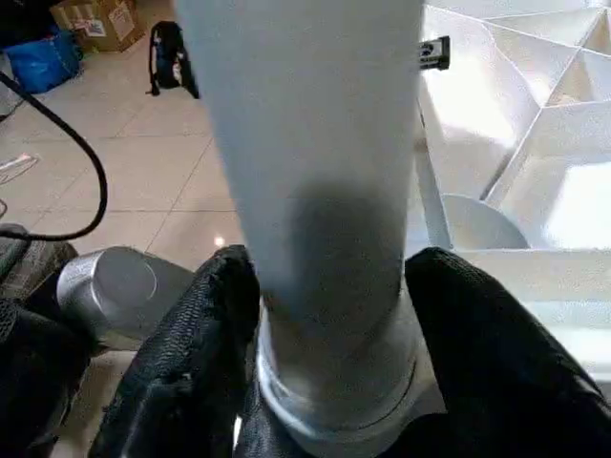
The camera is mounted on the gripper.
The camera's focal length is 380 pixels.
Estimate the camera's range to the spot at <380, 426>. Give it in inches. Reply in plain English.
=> The z-distance from the camera to the spot at <380, 426> is 3.9 inches.
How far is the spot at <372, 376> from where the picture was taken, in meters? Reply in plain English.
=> The spot at <372, 376> has a depth from the camera of 0.094 meters.
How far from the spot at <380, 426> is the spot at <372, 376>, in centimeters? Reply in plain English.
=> The distance separating the spot at <372, 376> and the spot at <380, 426> is roughly 1.6 centimeters.
